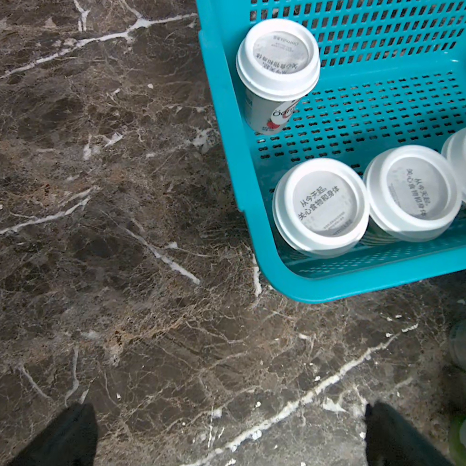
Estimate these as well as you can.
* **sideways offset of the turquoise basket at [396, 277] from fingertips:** 0.10 metres to the right
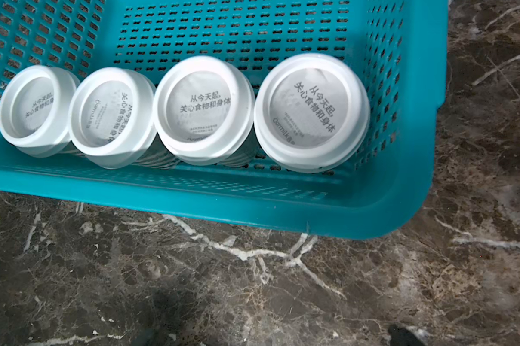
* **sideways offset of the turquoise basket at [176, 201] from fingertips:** 0.05 metres to the left
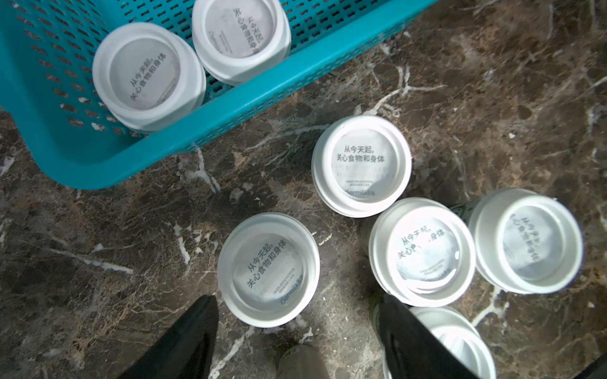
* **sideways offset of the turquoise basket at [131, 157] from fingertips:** 0.09 metres to the left
